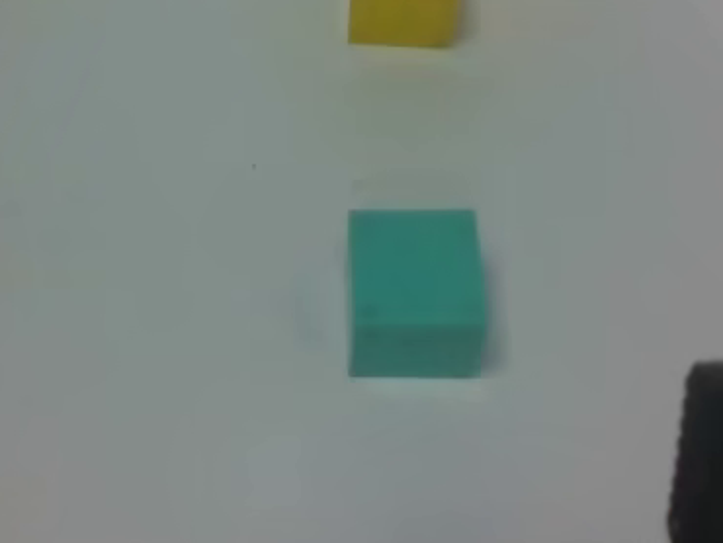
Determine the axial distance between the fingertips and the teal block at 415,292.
Approx. 0.215 meters.
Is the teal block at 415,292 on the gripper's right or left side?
Right.
